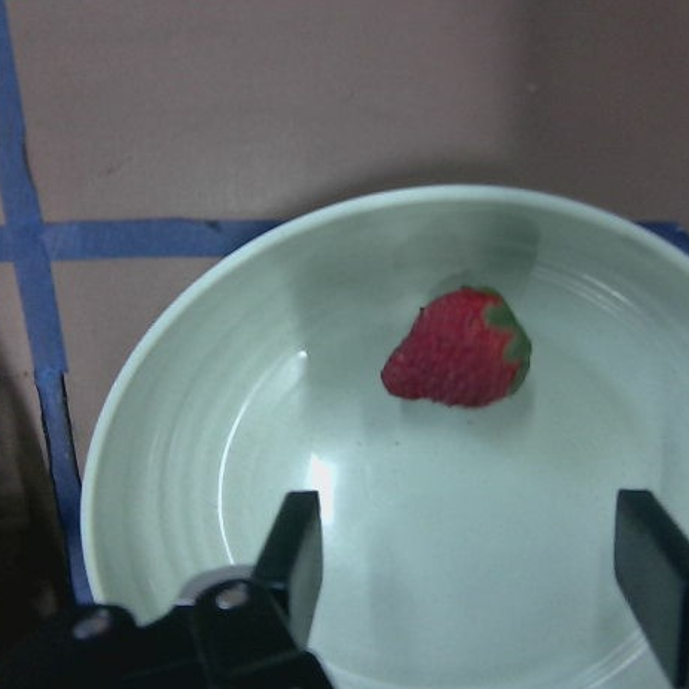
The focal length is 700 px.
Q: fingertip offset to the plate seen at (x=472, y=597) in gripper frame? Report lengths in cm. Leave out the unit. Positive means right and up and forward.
+0, -5, +5
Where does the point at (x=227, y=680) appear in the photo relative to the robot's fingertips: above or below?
below
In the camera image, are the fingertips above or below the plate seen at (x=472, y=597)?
above
